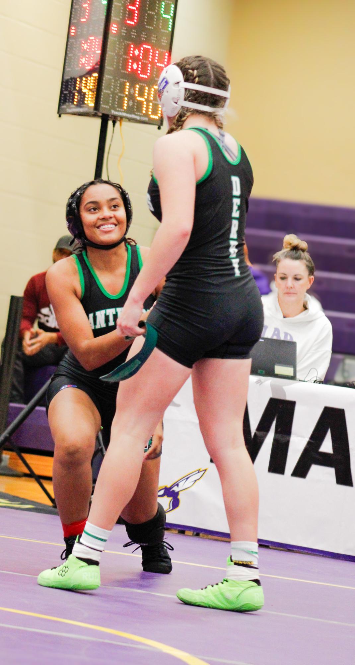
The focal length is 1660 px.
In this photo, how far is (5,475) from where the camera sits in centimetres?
1025

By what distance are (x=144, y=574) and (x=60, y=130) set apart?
345 inches

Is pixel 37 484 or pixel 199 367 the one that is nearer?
pixel 199 367

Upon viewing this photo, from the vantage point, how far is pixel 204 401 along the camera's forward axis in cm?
443

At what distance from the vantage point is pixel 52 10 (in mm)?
13195

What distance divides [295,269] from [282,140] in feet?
37.2

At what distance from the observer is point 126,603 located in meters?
4.17

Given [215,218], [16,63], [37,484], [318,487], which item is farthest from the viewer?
[16,63]

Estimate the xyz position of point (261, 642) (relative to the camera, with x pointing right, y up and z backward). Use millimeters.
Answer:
(187, -689, -3687)

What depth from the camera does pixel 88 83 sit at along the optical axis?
10.3 metres

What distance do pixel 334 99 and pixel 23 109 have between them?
6520 millimetres

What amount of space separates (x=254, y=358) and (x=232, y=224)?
10.9ft

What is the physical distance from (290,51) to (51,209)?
224 inches

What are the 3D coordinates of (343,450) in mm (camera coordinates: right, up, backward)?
(723, -514, -7234)

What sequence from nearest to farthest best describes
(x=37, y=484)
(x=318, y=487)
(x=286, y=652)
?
(x=286, y=652)
(x=318, y=487)
(x=37, y=484)

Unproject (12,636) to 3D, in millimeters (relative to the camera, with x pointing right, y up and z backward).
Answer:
(-313, -576, -3146)

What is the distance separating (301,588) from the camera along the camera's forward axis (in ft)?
17.9

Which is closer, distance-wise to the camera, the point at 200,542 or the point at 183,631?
the point at 183,631

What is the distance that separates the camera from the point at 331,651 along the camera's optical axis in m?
3.70

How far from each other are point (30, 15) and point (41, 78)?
0.54 meters

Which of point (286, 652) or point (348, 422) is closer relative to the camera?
point (286, 652)

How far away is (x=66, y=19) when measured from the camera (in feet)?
44.2

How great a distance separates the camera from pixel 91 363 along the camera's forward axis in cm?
487
